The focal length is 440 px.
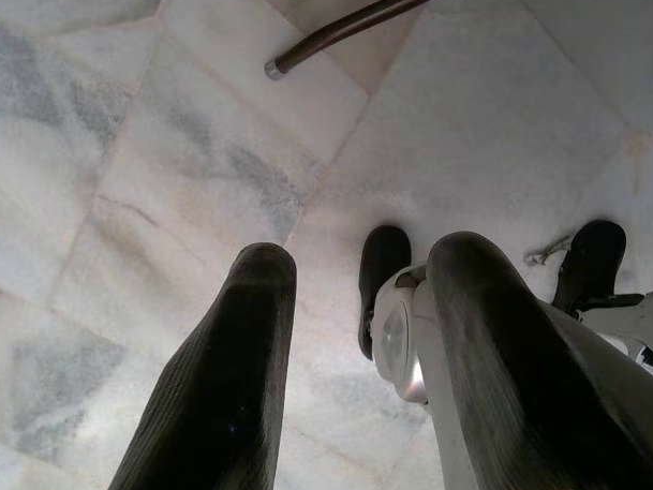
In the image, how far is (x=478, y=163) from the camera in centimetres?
60.9

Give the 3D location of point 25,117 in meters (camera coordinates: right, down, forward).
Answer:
(-0.434, -0.184, 0.629)

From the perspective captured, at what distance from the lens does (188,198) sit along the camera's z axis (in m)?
0.634

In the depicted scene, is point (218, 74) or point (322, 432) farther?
point (322, 432)

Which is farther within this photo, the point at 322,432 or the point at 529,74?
the point at 322,432

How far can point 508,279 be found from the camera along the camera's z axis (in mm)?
80

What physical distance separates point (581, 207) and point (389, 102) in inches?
12.36

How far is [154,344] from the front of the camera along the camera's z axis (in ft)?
2.196

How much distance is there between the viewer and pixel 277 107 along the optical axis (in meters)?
0.607

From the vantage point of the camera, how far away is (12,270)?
66.5cm

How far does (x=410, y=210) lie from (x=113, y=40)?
0.479m

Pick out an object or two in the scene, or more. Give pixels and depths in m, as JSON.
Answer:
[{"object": "pale tiled floor", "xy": [149, 146], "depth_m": 0.625}]

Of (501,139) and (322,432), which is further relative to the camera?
(322,432)

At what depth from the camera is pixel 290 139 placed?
613 millimetres

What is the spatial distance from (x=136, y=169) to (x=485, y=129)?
1.639ft

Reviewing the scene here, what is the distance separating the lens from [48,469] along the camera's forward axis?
2.347ft

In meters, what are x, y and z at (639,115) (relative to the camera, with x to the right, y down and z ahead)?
(0.436, -0.181, 0.592)

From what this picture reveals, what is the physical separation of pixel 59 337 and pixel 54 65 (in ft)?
1.314
